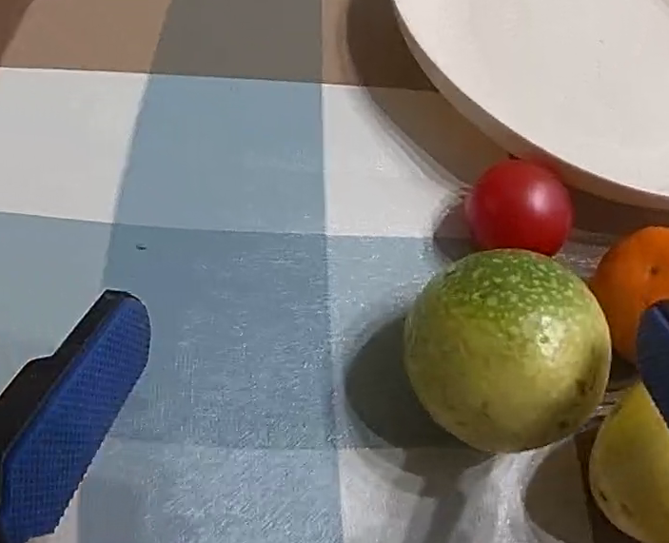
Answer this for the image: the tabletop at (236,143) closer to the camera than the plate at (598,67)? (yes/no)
Yes.
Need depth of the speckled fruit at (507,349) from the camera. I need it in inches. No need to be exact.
Looks like 5 inches.
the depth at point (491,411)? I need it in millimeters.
Roughly 119 millimeters from the viewpoint.
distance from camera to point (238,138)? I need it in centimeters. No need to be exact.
It's roughly 19 centimeters from the lens.
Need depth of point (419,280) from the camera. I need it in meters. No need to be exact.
0.17 meters or so.
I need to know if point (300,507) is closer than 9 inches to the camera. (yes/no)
Yes.
